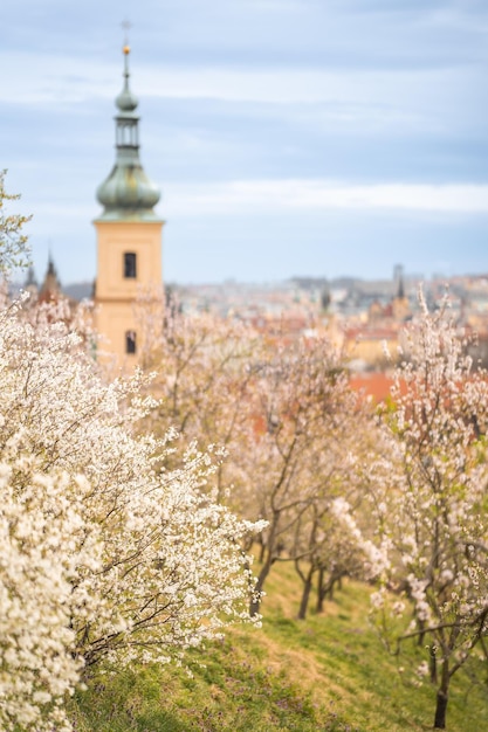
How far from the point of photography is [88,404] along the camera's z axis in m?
14.7

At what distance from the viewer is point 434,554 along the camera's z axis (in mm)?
13883

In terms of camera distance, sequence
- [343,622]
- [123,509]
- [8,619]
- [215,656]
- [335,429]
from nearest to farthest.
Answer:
[8,619]
[123,509]
[215,656]
[335,429]
[343,622]

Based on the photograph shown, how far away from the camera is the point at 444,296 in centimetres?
2144

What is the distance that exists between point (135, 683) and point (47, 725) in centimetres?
626

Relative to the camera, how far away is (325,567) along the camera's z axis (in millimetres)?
32250

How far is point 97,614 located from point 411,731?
11.1 m

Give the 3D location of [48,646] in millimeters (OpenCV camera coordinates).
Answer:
(-1932, 2770, 9953)

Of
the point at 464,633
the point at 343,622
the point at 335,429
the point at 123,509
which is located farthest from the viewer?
the point at 343,622

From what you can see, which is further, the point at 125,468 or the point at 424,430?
the point at 424,430

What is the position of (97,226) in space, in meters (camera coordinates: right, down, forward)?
(-9.95, -9.51, 68.50)

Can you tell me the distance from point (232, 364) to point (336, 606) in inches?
419

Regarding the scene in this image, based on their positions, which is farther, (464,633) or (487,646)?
(487,646)

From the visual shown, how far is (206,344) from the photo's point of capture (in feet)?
101

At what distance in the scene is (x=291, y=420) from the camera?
84.6ft

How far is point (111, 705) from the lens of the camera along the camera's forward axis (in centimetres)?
1589

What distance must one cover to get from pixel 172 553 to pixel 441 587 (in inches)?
434

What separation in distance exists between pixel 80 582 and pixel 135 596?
1576 millimetres

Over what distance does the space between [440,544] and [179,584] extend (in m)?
6.67

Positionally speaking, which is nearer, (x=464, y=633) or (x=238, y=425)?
(x=464, y=633)

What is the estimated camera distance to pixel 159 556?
1358 centimetres

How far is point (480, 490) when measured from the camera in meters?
16.6

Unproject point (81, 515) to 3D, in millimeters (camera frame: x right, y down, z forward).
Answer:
(-2082, 1910, 12891)
